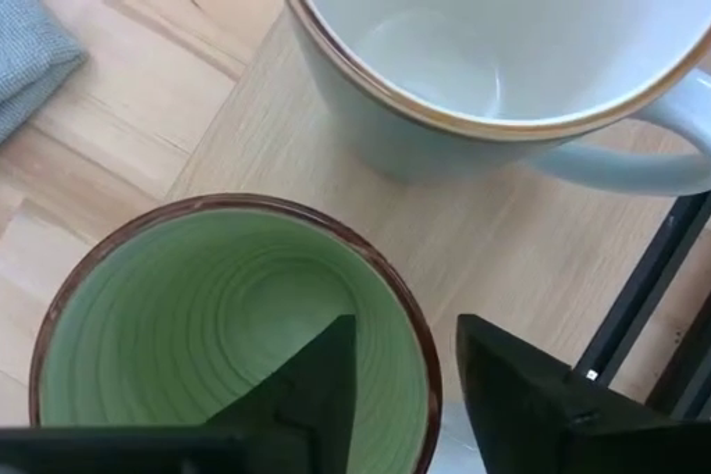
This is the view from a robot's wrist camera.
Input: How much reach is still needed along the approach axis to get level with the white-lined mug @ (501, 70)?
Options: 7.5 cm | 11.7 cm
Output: 11.7 cm
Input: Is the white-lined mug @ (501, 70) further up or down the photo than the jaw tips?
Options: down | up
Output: up
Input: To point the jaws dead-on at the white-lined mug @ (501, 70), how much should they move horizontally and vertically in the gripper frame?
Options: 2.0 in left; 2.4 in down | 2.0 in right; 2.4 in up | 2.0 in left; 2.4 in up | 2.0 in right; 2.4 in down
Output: 2.0 in right; 2.4 in up
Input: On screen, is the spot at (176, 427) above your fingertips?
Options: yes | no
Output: no
